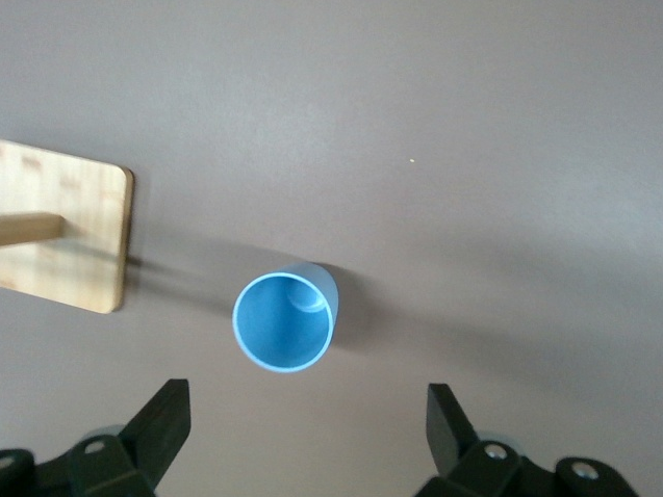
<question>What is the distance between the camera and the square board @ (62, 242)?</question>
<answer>42.9 centimetres.</answer>
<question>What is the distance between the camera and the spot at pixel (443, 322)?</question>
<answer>39.2 centimetres.</answer>
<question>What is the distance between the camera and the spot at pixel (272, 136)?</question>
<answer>38.9 centimetres.</answer>
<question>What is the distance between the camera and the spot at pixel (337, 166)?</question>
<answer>38.5 centimetres.</answer>
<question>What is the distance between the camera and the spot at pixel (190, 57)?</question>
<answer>38.9 centimetres.</answer>
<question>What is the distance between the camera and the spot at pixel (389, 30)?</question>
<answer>36.0 centimetres.</answer>
